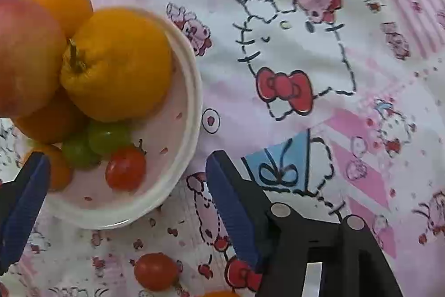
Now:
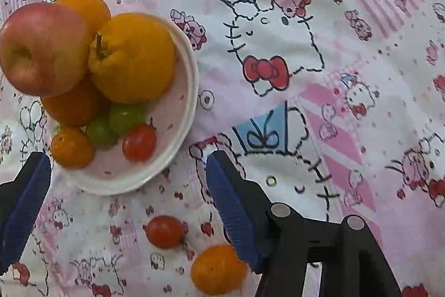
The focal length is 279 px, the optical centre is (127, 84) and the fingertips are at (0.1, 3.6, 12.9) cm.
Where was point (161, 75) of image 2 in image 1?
[153, 88]
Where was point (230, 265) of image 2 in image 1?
out of view
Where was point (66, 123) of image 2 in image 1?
[37, 139]
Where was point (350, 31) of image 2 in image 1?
[386, 47]
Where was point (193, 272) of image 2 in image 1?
out of view
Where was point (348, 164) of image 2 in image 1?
[375, 209]
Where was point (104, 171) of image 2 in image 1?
[85, 196]
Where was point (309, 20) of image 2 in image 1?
[339, 29]
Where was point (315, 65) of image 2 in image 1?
[345, 86]
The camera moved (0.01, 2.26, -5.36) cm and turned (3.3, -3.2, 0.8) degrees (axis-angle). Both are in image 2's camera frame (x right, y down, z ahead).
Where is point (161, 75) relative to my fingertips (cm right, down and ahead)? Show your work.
Match in image 1: (153, 88)
Lens distortion: small
Without the rotation = (153, 88) rotated by (-3.3, 3.2, -0.8) degrees = (169, 104)
Shift in y = 104 - 75 = 29 px
Pixels from centre = 104 - 84 = 20 px
Depth = (focal length * move down - pixels from centre * move ahead) / shift = (279 * 2.26 - 20 * (-5.36)) / 29 = (630.54 - (-107.2)) / 29 = 737.74 / 29 = 25.4 cm
Right of the camera = (x - centre x) * depth / focal length = (161 - 127) * 25.4 / 279 = 3.1 cm
Down from the camera = (y - centre y) * depth / focal length = (75 - 84) * 25.4 / 279 = -0.8 cm
Offset = (right, down, depth) - fingertips = (3.1, -0.8, 25.4) - (0.1, 3.6, 12.9) = (3.0, -4.4, 12.5) cm
If I closed now, would that point be between the fingertips? no
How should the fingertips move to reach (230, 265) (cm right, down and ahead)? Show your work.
Match in image 1: out of view, so can't triangulate
Depth ~ 16.2 cm
Right of the camera ~ 7.5 cm
Down from the camera ~ 13.3 cm
Offset = (right, down, depth) - fingertips = (7.5, 13.3, 16.2) - (0.1, 3.6, 12.9) = (7.4, 9.7, 3.3) cm
If I closed now, would that point be between the fingertips? no
